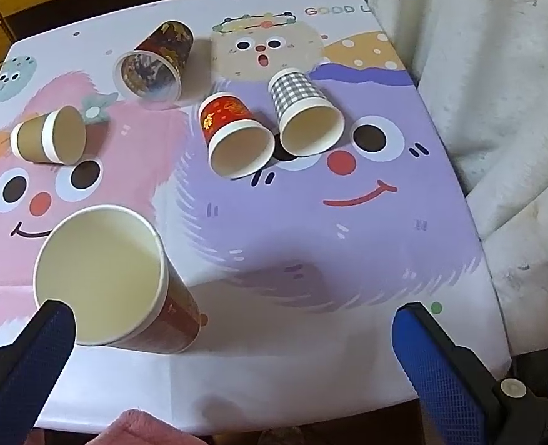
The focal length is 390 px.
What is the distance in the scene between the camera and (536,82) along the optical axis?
1.091 feet

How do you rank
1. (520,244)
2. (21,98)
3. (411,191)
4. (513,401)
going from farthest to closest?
(21,98) → (411,191) → (520,244) → (513,401)

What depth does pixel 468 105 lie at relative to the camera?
16.66 inches

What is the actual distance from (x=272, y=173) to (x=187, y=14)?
384 mm

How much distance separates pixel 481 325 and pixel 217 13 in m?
0.630

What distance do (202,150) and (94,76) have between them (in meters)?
0.261

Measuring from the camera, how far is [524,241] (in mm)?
321

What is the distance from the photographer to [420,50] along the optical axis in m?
0.562

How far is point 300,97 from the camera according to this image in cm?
41.6

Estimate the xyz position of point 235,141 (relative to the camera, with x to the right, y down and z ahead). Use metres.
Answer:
(-0.041, -0.088, 0.412)

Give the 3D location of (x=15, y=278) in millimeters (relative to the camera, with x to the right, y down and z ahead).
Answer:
(-323, 76, 404)

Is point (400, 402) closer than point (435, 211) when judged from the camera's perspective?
Yes

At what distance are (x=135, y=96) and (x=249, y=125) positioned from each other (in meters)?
0.216

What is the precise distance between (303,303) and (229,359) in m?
0.095

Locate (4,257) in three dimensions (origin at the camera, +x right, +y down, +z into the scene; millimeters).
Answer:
(-352, 52, 416)

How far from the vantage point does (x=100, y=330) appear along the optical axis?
0.212 meters

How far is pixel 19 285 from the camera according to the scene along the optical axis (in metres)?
0.399

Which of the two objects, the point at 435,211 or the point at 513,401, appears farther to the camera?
the point at 435,211

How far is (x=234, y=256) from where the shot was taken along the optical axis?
413mm

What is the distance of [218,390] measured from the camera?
1.159ft

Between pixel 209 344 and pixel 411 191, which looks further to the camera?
pixel 411 191

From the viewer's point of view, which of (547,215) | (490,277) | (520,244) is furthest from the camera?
(490,277)

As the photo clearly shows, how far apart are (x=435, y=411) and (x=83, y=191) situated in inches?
18.72
